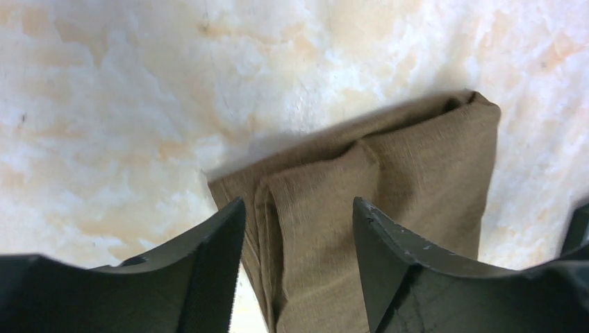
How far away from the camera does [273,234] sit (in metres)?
0.204

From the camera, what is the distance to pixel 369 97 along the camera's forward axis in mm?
219

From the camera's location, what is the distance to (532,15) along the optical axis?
0.839 ft

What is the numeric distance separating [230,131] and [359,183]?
0.309ft

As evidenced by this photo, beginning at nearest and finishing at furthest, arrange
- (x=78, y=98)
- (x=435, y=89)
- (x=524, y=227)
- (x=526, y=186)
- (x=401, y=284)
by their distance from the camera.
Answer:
(x=401, y=284) < (x=78, y=98) < (x=435, y=89) < (x=526, y=186) < (x=524, y=227)

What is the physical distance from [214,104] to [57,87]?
0.076m

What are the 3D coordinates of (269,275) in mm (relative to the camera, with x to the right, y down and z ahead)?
(-23, 81, 222)

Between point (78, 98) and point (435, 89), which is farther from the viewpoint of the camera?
point (435, 89)

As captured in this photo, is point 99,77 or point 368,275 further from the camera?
point 99,77

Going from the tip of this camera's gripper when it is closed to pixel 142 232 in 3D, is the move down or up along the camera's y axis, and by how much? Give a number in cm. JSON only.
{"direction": "down", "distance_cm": 2.2}

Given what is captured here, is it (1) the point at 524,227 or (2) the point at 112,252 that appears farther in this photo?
(1) the point at 524,227

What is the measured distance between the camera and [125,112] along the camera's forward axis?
0.161 metres

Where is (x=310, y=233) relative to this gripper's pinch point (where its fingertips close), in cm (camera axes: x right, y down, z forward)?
(0.8, 2.7, 5.8)

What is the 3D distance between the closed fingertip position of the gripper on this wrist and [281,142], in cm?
6.6

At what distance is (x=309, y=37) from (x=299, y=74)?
0.023m

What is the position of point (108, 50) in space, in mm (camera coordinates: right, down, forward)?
(-96, -58, 149)

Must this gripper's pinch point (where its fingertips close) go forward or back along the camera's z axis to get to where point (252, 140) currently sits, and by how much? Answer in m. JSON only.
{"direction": "forward", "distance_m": 0.046}

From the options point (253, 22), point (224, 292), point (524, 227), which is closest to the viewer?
point (224, 292)

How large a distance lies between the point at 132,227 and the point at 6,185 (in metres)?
0.063

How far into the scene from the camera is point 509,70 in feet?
0.877

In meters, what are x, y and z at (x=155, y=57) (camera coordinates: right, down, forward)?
(-0.076, -0.058, 0.158)

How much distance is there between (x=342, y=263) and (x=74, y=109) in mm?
210

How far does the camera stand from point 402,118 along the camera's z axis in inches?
8.94

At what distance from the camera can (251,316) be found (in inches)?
9.71

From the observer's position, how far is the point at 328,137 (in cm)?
21.1

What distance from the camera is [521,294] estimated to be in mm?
40

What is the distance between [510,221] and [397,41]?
0.926 feet
